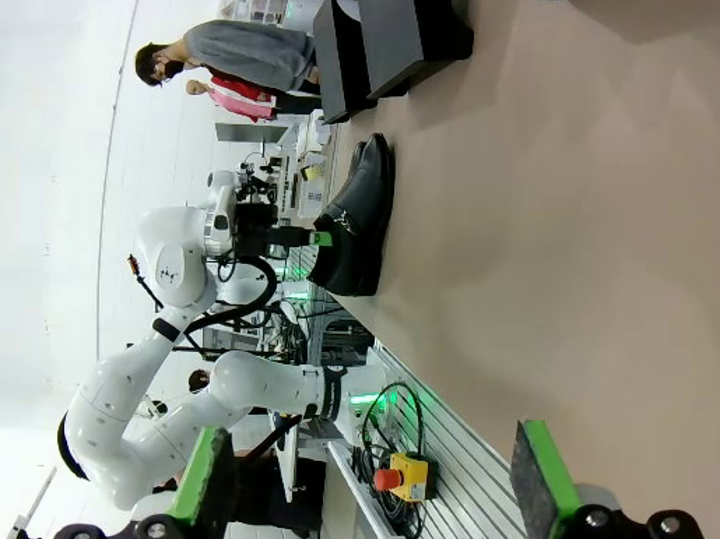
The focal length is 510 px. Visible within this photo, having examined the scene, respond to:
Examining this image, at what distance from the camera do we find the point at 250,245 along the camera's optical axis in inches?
32.88

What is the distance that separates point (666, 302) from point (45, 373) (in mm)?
5679

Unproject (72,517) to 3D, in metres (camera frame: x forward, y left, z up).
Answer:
(2.869, 2.043, -1.728)

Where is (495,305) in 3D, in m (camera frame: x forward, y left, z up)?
(0.468, -0.128, -0.033)

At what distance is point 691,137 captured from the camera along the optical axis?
0.253m

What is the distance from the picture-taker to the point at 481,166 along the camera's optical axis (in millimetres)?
521

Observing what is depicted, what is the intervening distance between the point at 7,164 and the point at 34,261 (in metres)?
1.108

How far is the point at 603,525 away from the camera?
0.282 ft

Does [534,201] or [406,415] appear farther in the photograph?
[406,415]

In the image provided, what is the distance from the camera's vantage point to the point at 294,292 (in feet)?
7.644

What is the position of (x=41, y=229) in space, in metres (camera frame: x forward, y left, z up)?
(4.554, 3.315, 0.454)

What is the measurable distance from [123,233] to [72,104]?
155.6 cm

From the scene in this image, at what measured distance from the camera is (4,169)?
4376 mm

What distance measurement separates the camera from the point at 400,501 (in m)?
0.919

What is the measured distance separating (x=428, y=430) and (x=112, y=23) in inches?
222.26

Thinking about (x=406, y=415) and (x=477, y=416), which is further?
(x=406, y=415)

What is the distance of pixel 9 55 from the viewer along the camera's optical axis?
429.2 centimetres

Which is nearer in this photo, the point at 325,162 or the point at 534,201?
the point at 534,201

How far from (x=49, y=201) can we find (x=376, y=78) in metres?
5.080

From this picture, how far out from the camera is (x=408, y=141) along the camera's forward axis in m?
0.747

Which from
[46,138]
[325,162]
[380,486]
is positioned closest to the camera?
[380,486]

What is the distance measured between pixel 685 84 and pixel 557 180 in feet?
0.481

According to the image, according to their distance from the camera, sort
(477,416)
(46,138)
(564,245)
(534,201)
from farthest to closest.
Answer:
(46,138), (477,416), (534,201), (564,245)
